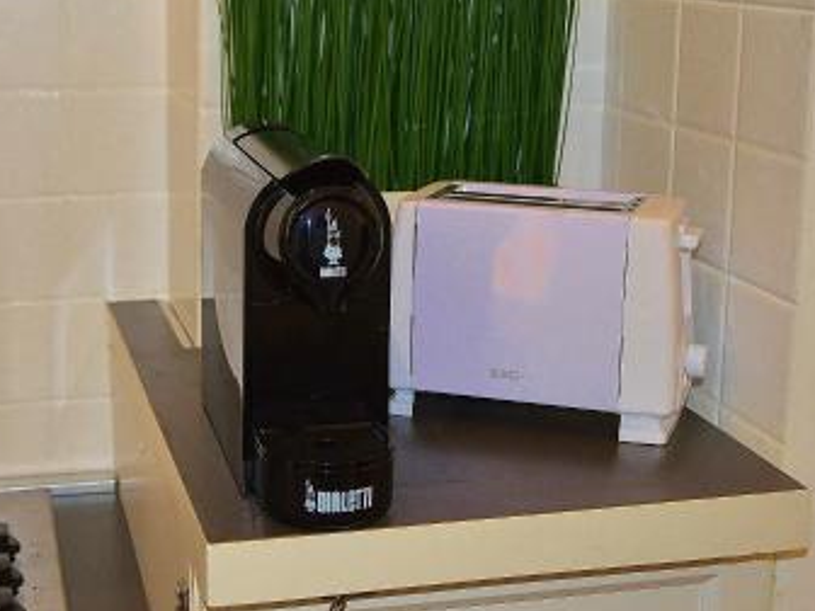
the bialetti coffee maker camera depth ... 1.6 m
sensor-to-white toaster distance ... 1.8 m
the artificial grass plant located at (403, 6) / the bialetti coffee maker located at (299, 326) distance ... 0.4 m
